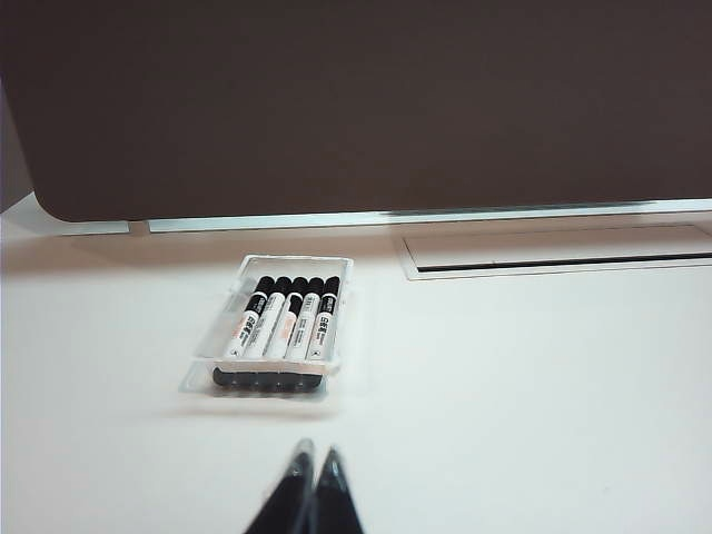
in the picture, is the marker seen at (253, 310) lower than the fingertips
no
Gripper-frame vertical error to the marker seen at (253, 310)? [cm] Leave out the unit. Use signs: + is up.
-15.8
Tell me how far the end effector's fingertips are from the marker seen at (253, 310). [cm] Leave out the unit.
34.1
